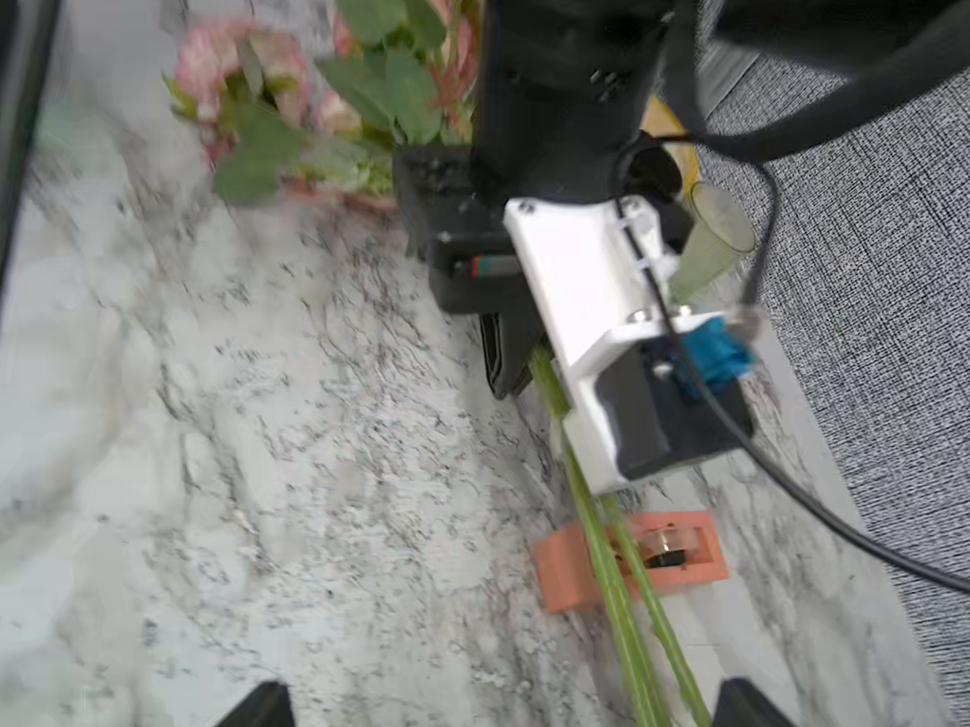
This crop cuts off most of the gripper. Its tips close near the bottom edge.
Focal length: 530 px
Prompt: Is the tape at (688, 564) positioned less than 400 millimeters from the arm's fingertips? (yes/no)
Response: yes

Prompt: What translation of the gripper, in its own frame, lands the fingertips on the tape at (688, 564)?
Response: right by 115 millimeters, then down by 151 millimeters, then forward by 211 millimeters

